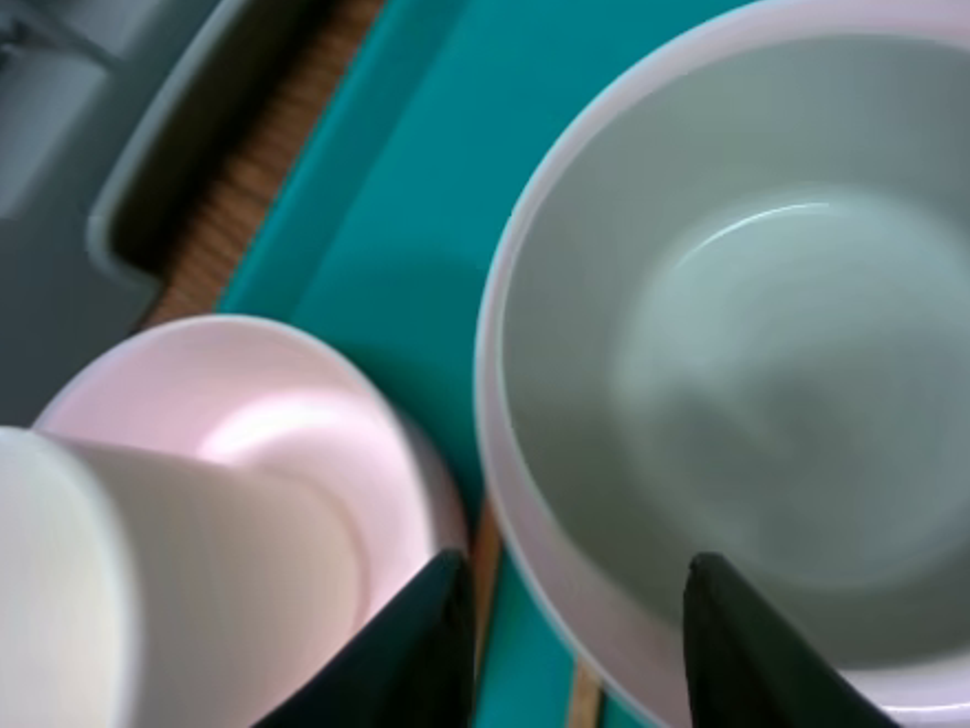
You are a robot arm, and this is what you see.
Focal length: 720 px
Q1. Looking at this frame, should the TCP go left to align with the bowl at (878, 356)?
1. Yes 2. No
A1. 2. No

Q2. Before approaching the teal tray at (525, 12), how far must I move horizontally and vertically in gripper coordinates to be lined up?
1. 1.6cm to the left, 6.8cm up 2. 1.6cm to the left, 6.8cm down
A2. 1. 1.6cm to the left, 6.8cm up

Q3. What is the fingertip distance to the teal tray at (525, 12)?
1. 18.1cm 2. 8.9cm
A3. 1. 18.1cm

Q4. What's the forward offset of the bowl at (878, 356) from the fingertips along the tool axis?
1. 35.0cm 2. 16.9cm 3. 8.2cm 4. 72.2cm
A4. 3. 8.2cm

